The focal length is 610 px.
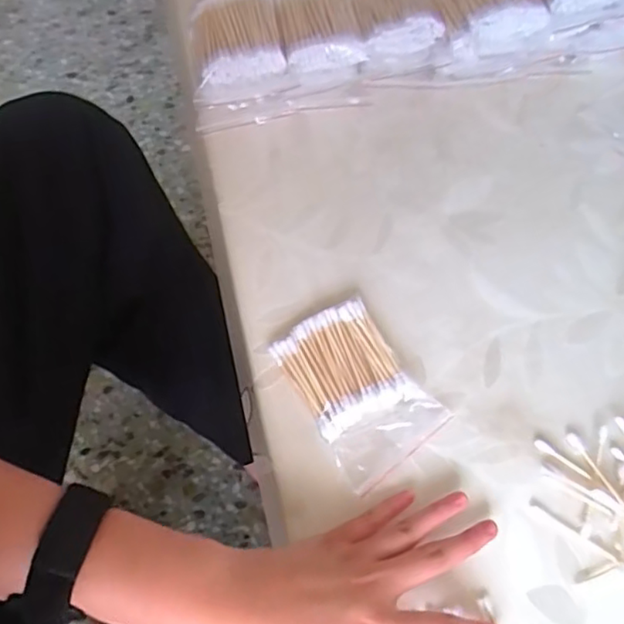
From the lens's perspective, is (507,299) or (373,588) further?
(507,299)

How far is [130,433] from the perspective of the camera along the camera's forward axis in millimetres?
770

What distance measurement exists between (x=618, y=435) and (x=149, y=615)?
0.294 metres

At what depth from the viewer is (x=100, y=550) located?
0.280 metres

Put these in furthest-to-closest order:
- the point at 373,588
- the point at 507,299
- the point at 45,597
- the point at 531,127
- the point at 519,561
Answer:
the point at 531,127 → the point at 507,299 → the point at 519,561 → the point at 373,588 → the point at 45,597

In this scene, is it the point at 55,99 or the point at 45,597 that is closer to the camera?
the point at 45,597

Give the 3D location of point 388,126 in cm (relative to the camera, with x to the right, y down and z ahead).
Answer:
(6.0, -14.9, 48.5)

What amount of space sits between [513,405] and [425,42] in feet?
0.929

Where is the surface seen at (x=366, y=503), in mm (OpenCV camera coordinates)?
(32, 112, 365)

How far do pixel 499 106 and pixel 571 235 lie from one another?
126mm

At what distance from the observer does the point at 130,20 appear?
1.091 metres

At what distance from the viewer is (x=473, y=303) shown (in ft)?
1.421

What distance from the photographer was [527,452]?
39.1 centimetres

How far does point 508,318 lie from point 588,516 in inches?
5.18

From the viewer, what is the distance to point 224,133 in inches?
18.00

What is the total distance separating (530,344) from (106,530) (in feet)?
0.957

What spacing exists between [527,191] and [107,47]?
87.5 cm

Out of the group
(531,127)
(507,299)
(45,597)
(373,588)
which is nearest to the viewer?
(45,597)

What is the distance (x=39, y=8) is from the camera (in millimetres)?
1090

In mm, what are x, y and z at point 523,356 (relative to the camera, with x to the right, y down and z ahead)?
(141, 29, 418)

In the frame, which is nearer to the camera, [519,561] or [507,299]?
[519,561]

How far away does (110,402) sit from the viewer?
30.75 inches

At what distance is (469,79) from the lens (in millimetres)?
493
